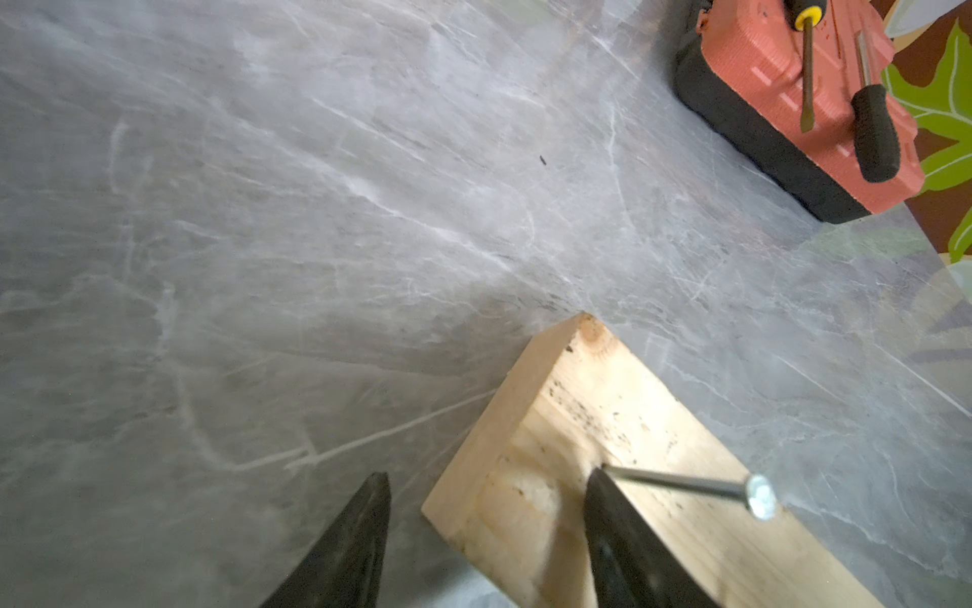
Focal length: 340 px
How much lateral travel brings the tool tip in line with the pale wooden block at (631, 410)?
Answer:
Right by 1.9 inches.
